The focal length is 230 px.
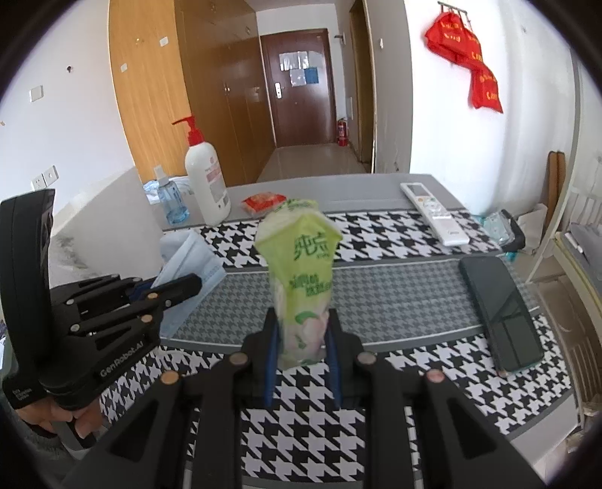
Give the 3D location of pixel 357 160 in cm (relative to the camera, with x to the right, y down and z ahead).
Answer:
(71.7, -123.0, 271.5)

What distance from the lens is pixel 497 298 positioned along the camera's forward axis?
19.0 centimetres

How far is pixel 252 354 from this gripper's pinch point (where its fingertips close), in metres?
0.05

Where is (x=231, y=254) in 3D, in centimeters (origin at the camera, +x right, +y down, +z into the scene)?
(-10.1, -0.2, 32.2)

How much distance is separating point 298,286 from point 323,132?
3850 mm

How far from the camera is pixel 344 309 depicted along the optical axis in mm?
232

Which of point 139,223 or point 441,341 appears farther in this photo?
point 139,223

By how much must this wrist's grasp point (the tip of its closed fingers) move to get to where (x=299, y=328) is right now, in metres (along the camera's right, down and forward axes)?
(-0.002, -0.006, -0.034)

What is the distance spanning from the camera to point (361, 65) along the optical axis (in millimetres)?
1792

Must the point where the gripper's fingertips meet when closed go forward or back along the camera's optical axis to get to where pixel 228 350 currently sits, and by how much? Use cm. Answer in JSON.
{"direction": "forward", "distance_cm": 7.8}

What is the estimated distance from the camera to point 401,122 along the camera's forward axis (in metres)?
1.13

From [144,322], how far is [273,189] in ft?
1.34

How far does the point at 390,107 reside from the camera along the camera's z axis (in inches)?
49.69

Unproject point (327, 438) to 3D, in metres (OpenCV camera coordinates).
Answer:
(0.020, 0.142, 0.137)

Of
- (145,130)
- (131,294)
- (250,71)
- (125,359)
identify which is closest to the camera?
(125,359)

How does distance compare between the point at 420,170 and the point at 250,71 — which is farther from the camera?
the point at 250,71

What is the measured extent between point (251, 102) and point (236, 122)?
66.9 centimetres

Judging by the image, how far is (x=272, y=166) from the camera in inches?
111.41

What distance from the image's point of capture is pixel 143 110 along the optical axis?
101.4cm

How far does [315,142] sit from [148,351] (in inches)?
153.74

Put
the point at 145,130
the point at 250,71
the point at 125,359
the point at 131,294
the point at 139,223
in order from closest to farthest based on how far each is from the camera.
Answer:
the point at 125,359 < the point at 131,294 < the point at 139,223 < the point at 145,130 < the point at 250,71

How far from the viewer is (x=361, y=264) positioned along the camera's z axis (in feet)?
0.91

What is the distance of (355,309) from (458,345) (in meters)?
0.12

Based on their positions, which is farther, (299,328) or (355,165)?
(355,165)

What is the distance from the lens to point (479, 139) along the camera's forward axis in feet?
3.13

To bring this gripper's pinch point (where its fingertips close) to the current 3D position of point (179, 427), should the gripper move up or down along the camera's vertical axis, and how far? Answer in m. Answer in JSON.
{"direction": "down", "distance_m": 0.017}

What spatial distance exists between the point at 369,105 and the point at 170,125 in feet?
6.74
